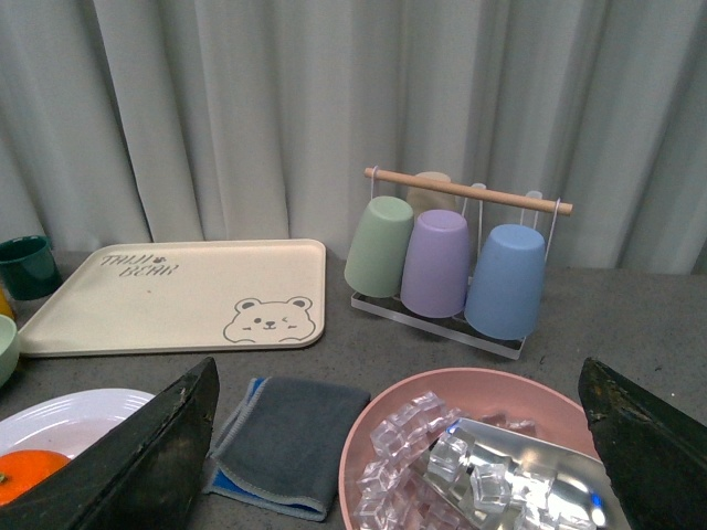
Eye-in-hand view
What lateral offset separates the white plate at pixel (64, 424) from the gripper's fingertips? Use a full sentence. The horizontal offset in the image from the tool tip to the white plate at pixel (64, 424) is 280 millimeters to the left.
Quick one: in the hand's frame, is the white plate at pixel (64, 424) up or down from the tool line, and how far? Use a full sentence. The gripper's vertical error to the white plate at pixel (64, 424), expressed in its own frame, is 260 millimeters down.
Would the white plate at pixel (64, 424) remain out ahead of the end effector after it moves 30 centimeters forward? no
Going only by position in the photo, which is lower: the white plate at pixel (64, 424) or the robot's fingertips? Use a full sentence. The white plate at pixel (64, 424) is lower in the photo.
